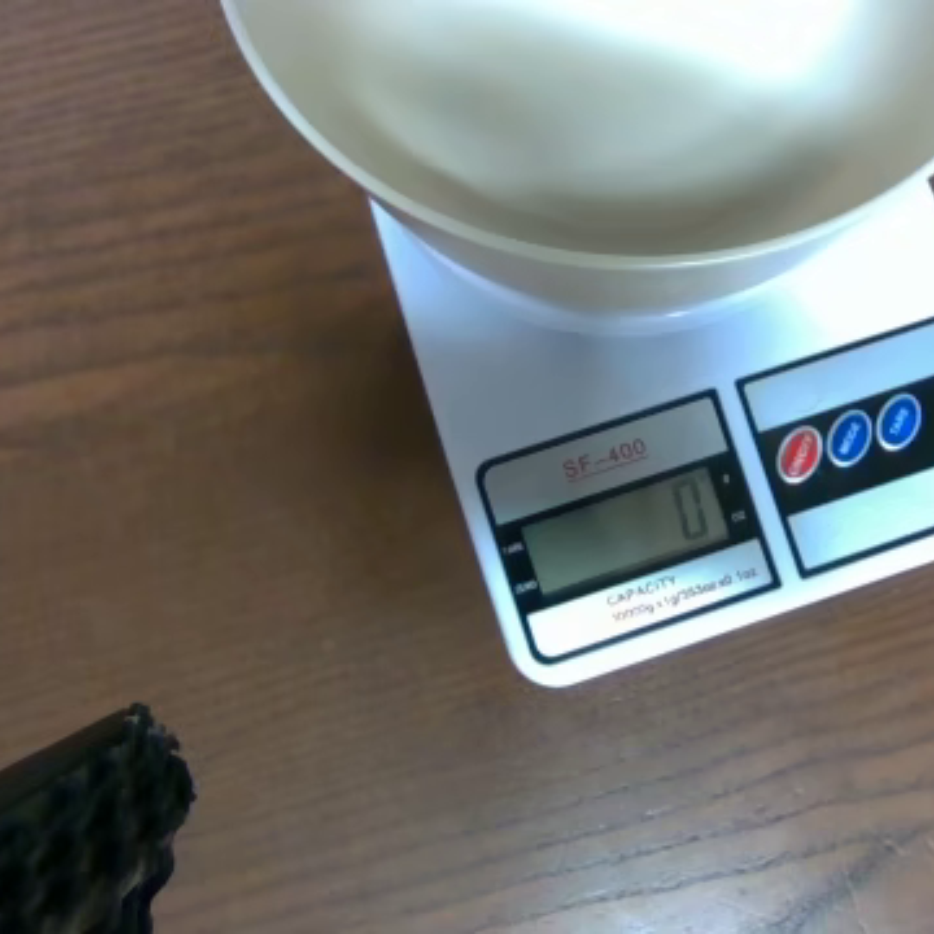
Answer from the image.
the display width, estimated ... 0.019 metres
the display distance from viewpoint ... 0.222 metres
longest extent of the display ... 0.050 metres
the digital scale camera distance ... 0.224 metres
